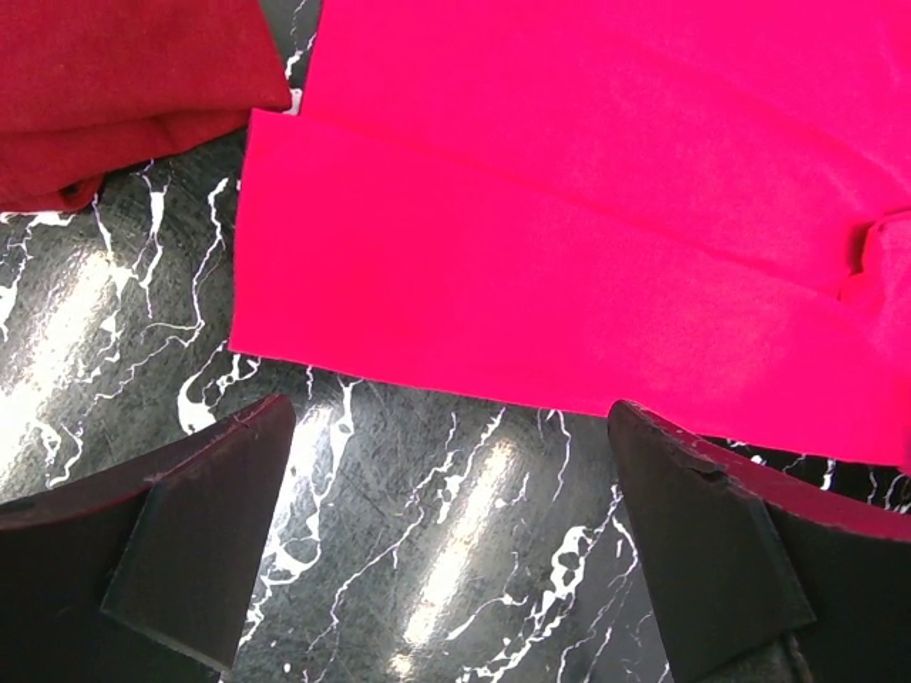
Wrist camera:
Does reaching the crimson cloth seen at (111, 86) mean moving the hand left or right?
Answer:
left
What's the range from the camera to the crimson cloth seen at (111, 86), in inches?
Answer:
8 in
